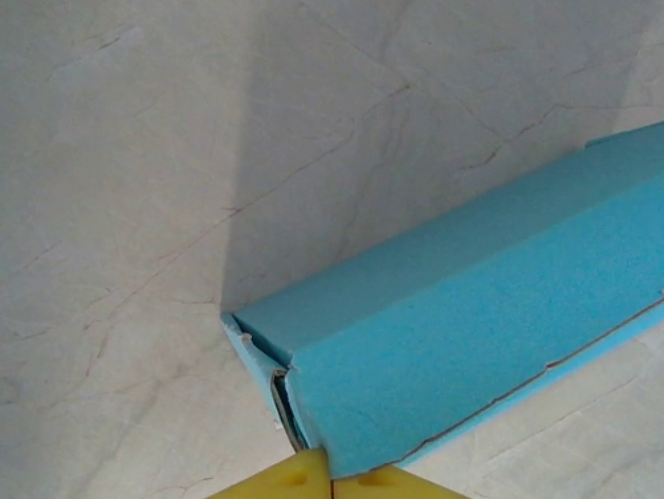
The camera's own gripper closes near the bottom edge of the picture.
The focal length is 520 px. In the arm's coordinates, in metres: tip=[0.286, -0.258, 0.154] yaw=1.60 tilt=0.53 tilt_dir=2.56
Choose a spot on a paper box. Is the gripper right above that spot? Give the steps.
Paper box: at (449, 312)
Spot straight below the gripper: (230, 360)
Offset right in the picture ≈ 0.031 m
Offset up in the picture ≈ 0.028 m
Picture right, in the arm's axes = (cos(yaw), sin(yaw)) = (cos(1.60), sin(1.60)) = (-0.029, 1.000)
Picture up, in the arm's axes = (-sin(yaw), cos(yaw)) = (-1.000, -0.029)
Move = offset right × picture right + offset up × picture up = 0.031 × (-0.029, 1.000) + 0.028 × (-1.000, -0.029) = (-0.029, 0.030) m
Goal = tip + move = (0.286, -0.258) + (-0.029, 0.030) = (0.257, -0.228) m
Length of the move = √((-0.029)² + 0.030²) = 0.042 m
Lined up (within 0.02 m)? 0.042 ≥ 0.02, so no
